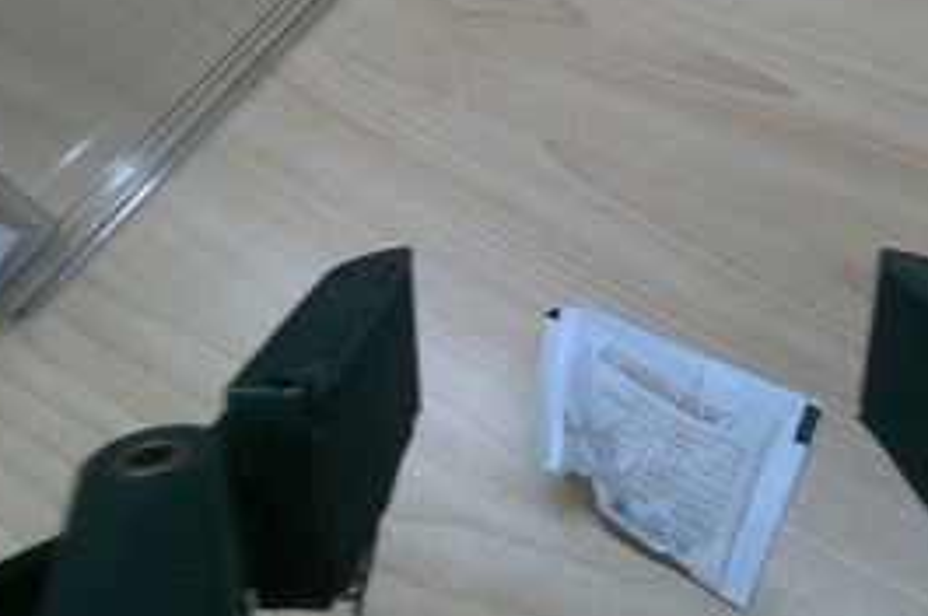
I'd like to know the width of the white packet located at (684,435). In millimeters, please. Best guess: 59 mm.
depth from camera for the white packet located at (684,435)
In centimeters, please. It's 17.6 cm away.
